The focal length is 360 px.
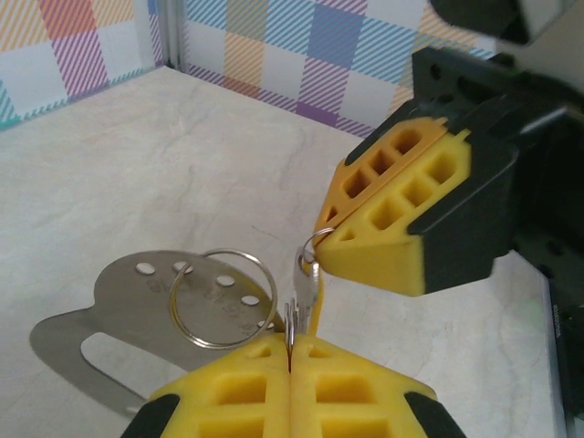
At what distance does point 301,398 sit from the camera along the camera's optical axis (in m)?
0.063

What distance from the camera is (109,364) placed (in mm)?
285

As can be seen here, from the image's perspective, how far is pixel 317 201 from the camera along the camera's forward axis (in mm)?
474

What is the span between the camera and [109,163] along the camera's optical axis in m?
0.466

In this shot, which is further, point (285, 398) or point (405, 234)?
point (405, 234)

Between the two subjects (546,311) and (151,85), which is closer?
(546,311)

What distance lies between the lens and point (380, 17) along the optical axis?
57.4 cm

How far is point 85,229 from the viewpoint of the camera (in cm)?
38.1

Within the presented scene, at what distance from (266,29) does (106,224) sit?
0.483m

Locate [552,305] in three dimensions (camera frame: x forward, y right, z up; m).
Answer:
(0.400, 0.300, -0.096)

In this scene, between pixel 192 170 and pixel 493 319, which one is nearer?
pixel 493 319

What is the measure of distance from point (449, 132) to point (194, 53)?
0.761 metres

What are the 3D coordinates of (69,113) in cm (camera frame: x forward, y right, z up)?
(54.0, -33.0, 16.2)

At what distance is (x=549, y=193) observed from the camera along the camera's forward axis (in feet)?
0.402

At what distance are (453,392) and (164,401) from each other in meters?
0.321

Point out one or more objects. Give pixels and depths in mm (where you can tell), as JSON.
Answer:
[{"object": "table", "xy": [138, 164], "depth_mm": 473}, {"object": "keyring", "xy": [173, 309]}, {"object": "holed steel plate", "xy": [110, 315]}, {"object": "silver key", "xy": [309, 282], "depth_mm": 134}]

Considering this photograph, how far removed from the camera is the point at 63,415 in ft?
0.834

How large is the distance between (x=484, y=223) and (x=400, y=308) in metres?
0.271
